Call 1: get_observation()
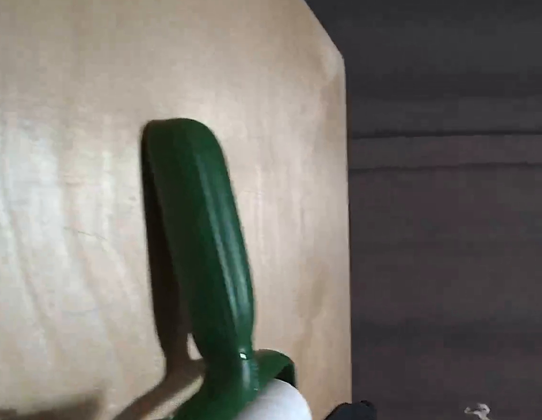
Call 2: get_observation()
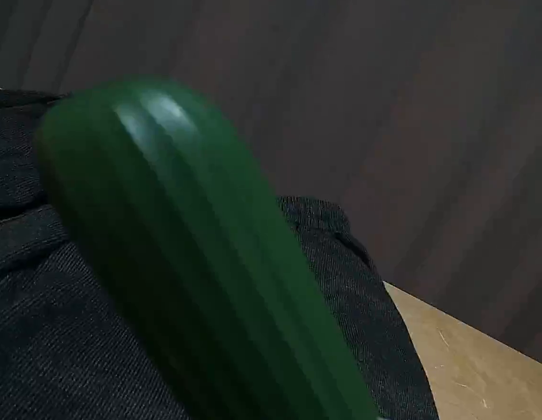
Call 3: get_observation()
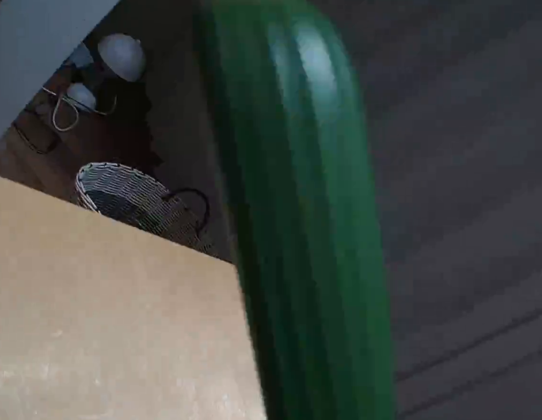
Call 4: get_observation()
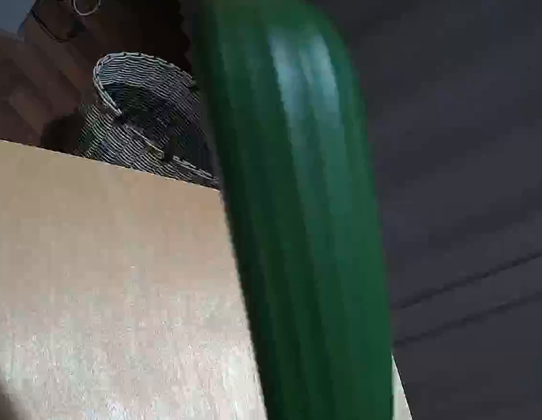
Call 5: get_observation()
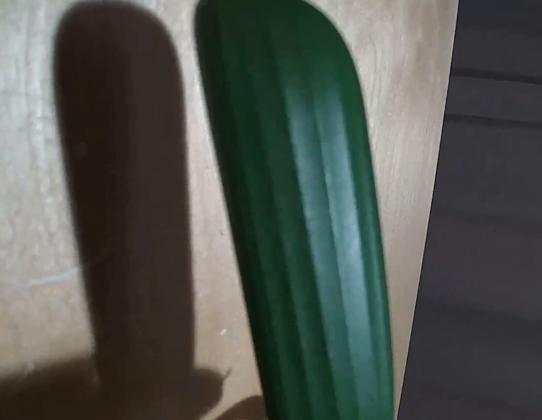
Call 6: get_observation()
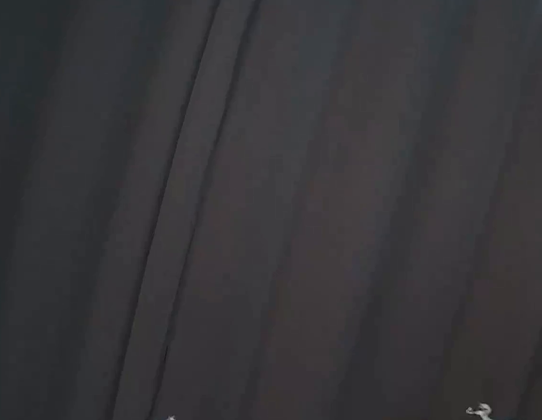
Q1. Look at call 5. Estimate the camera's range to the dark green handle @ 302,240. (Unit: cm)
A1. 7.5 cm

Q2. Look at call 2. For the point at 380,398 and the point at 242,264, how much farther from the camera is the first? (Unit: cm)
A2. 16.7 cm

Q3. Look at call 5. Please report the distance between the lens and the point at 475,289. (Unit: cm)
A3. 96.4 cm

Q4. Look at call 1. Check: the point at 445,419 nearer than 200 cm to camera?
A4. Yes

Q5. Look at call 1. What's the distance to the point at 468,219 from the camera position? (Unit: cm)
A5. 111.7 cm

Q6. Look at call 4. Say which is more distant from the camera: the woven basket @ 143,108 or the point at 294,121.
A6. The woven basket @ 143,108

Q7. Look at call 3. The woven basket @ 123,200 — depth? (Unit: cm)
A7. 128.7 cm

